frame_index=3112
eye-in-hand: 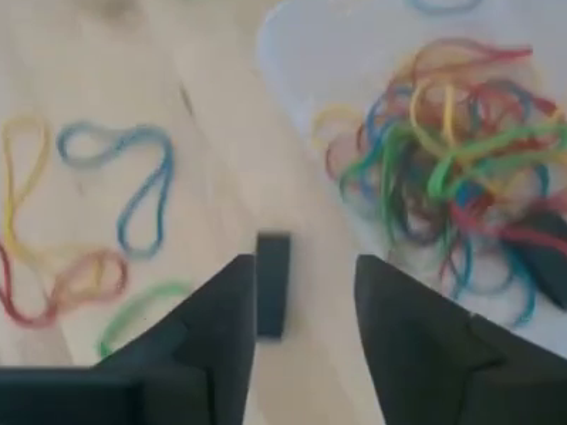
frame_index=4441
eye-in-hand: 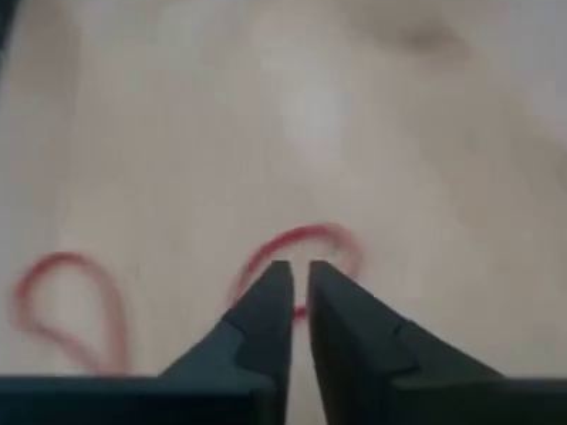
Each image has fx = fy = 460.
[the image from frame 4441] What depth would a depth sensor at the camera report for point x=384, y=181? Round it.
Depth: 17 cm.
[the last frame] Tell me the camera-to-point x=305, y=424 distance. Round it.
Looks like 12 cm.
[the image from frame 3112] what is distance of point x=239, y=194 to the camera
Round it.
Point x=239, y=194 sits about 28 cm away.
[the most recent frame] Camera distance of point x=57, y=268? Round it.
16 cm or so.
